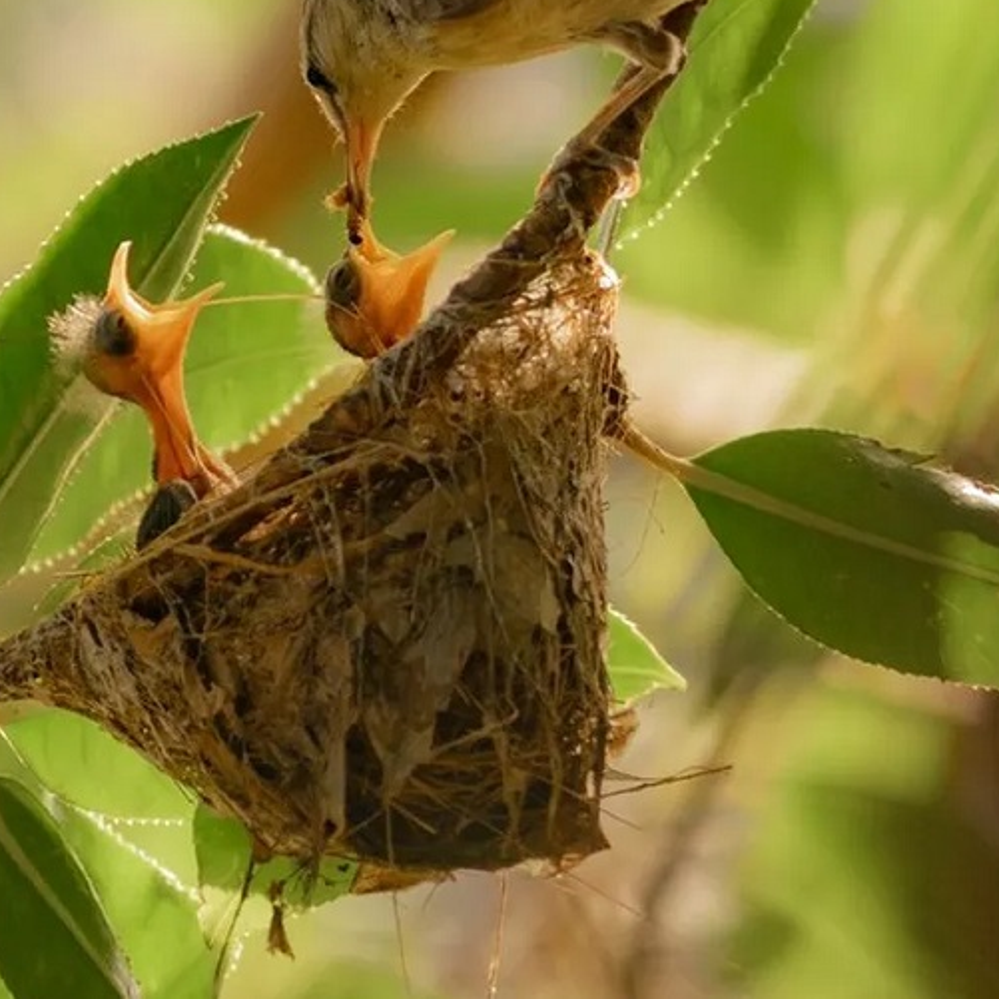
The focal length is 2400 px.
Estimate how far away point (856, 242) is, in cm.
39.5
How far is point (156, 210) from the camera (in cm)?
30.4
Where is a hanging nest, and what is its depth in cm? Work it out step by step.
Pixel: (377, 609)
Edges: (168, 770), (623, 399)
Size in the image = sqrt((623 - 168)^2 + (770 - 399)^2) = 587 px
Actual size ≈ 6.7 cm
Distance from the camera = focal length * actual size / size in the image = 2400 * 6.7 / 587 = 27.4 cm
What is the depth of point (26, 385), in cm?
30.1
